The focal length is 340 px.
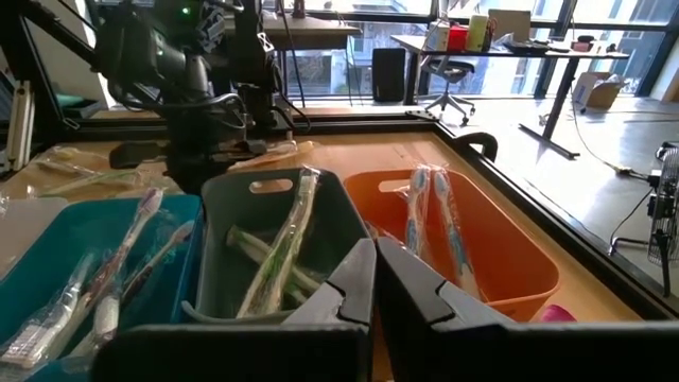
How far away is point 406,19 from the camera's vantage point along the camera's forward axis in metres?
3.403

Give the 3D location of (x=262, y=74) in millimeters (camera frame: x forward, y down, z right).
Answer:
(613, -207, -150)

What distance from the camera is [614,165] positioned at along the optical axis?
105.92 inches

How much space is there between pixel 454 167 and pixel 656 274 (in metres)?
1.672

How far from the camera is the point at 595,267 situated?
1.247 feet

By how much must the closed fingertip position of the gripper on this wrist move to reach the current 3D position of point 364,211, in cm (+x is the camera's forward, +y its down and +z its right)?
(29.7, 0.6, 1.0)

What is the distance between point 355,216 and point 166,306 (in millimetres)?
191

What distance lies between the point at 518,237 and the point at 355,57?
3524 millimetres

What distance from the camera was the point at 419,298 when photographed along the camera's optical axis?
67 mm

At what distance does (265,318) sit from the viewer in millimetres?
216

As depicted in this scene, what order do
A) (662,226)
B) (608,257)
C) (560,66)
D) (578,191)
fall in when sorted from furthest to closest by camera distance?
1. (560,66)
2. (578,191)
3. (662,226)
4. (608,257)

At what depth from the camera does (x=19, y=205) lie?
0.337 meters

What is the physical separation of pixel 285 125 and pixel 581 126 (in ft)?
12.274

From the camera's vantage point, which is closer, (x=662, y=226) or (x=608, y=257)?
(x=608, y=257)

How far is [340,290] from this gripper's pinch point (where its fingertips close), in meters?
0.041

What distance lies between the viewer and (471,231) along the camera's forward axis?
374mm

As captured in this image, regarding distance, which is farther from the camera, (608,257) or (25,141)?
(25,141)

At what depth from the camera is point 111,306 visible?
0.262 m

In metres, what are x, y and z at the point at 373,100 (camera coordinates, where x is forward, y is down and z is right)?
(3.468, -0.912, 0.275)

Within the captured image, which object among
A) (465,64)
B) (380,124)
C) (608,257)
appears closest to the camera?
(608,257)

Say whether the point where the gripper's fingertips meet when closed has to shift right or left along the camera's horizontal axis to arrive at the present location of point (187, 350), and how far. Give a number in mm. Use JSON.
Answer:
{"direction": "left", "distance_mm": 26}

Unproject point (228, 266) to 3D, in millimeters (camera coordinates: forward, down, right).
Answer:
(350, 77, -120)

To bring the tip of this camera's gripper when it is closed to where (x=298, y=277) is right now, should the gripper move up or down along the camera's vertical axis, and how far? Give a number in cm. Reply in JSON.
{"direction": "down", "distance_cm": 5.7}

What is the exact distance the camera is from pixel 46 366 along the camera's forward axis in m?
0.199

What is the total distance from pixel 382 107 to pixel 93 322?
71.7 centimetres

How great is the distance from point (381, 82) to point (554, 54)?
1510 millimetres

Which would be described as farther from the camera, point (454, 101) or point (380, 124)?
point (454, 101)
